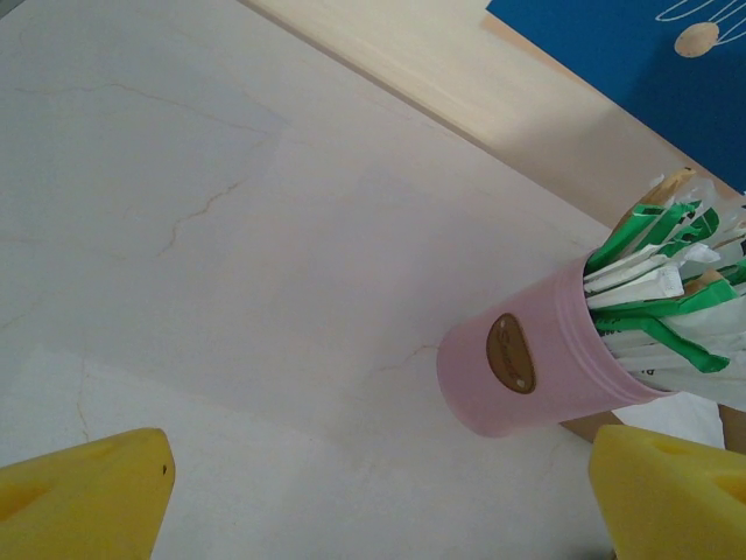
Question: How far would I have to move to get from the pink cup at pixel [568, 378] to the small brown oval label at pixel [508, 356] in a straight line? Report lengths in inches.
Answer: Approx. 1.8 inches

Question: wondering how long the small brown oval label at pixel [508, 356] is
Report lengths in inches.
Answer: Approx. 2.1 inches

